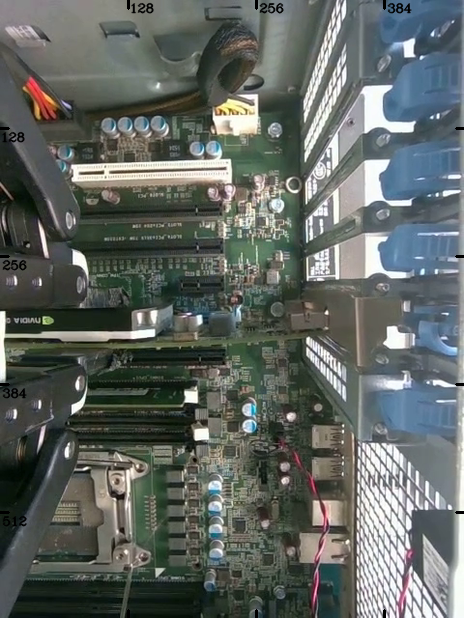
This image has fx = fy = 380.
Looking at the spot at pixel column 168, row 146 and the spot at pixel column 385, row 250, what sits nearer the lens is the spot at pixel column 385, row 250.
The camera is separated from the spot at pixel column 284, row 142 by 0.21 m.
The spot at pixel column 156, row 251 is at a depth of 0.22 m.
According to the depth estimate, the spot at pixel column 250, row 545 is 0.23 m from the camera.
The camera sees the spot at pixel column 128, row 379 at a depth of 0.22 m.
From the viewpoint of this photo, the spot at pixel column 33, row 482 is 0.09 m away.
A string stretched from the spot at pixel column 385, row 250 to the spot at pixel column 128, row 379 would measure 0.17 m.
